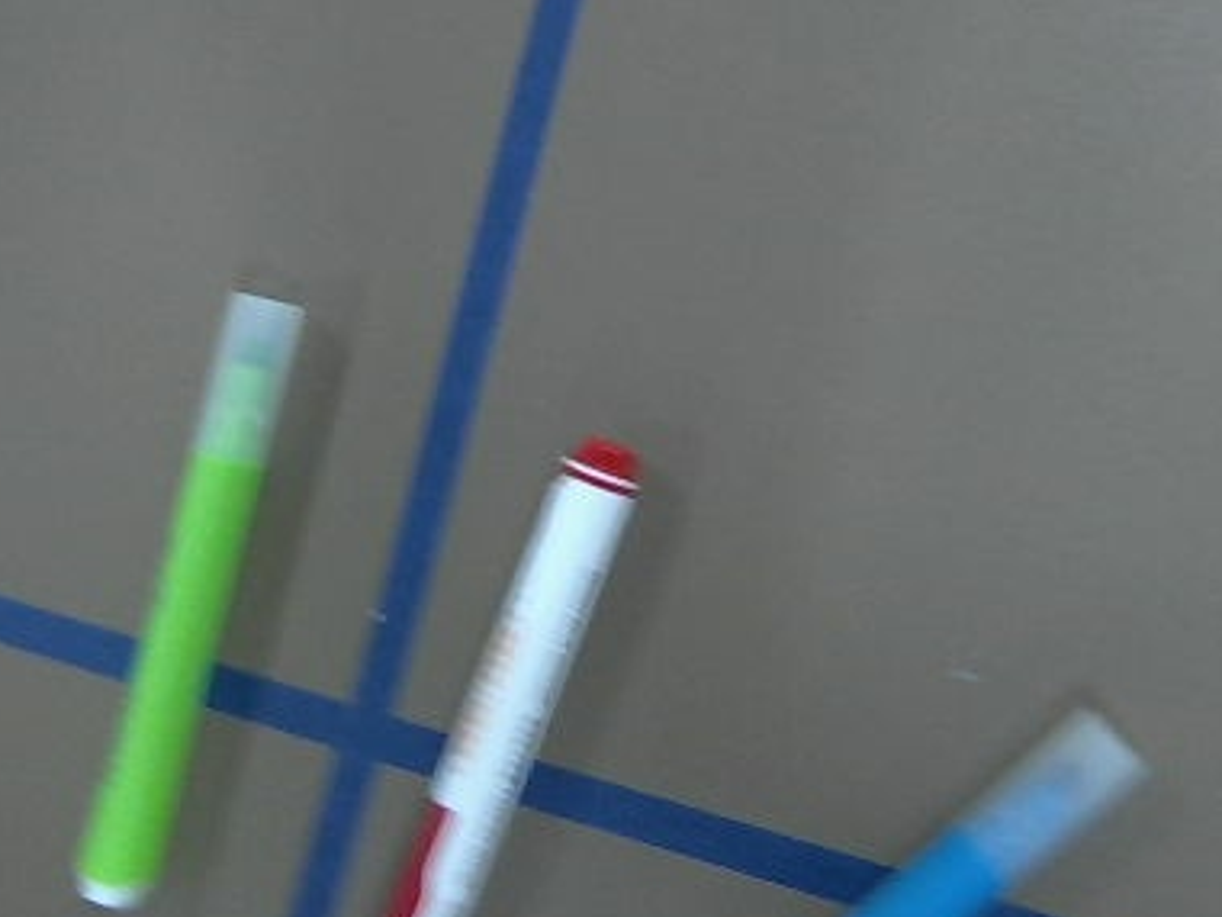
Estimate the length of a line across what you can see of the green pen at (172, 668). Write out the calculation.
True span ≈ 13.1 cm
Endpoints: (108, 904), (272, 302)
Span in pixels = √((272 − 108)² + (904 − 302)²) = 624 px
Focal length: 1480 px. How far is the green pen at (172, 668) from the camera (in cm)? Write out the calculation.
Distance from the camera = focal length × true span / span in pixels = 1480 × 13.1 / 624 = 31.1 cm
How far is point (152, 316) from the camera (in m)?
0.335
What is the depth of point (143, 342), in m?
0.335
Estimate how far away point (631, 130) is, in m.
0.325
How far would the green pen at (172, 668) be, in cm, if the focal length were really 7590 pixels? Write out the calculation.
Distance from the camera = focal length × true span / span in pixels = 7590 × 13.1 / 624 = 159.3 cm
